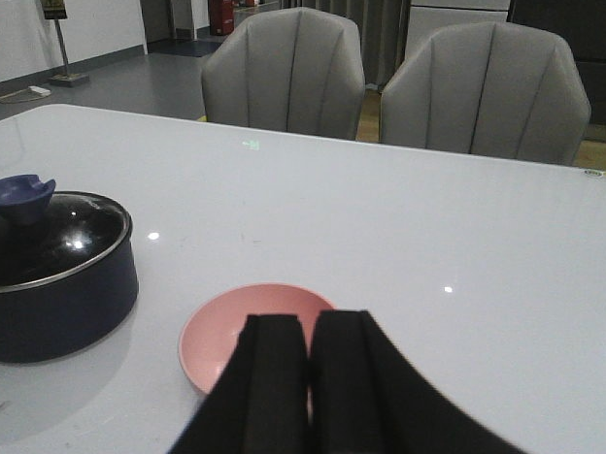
So how far away from us is pixel x=301, y=61 in this picture?
a. 474.3 centimeters b. 255.9 centimeters c. 74.5 centimeters d. 138.0 centimeters

d. 138.0 centimeters

How far back from the lens is pixel x=591, y=313?
a. 50.1 centimeters b. 388.7 centimeters c. 196.4 centimeters d. 99.2 centimeters

a. 50.1 centimeters

Please give distance of pixel x=301, y=61 from pixel x=429, y=83.
a. 37.9 centimeters b. 19.8 centimeters c. 10.3 centimeters

a. 37.9 centimeters

